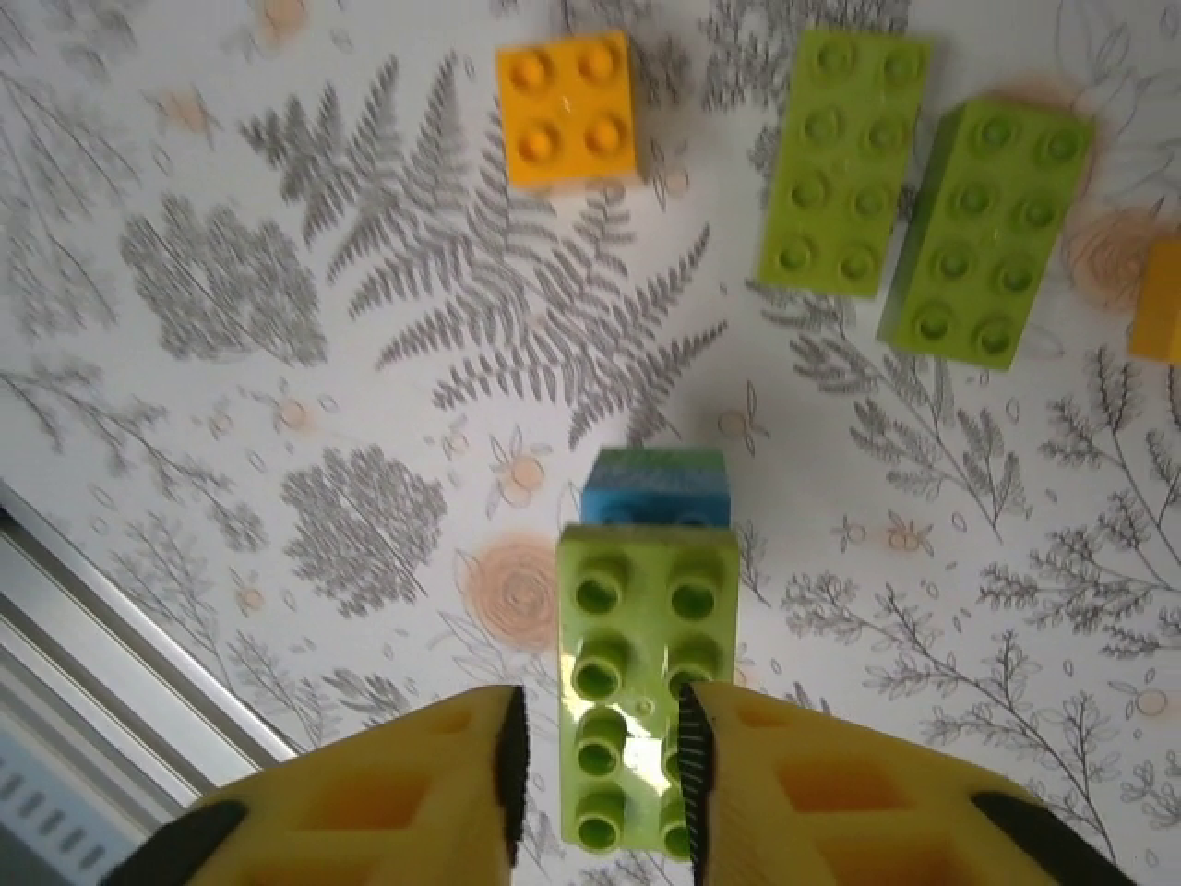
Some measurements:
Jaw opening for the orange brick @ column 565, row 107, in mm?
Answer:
31 mm
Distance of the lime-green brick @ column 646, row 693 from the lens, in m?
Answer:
0.128 m
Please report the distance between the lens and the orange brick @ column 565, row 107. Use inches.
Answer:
6.7 in
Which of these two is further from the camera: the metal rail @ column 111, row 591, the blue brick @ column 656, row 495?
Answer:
the metal rail
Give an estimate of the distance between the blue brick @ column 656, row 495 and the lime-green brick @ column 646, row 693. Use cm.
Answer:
3.8 cm
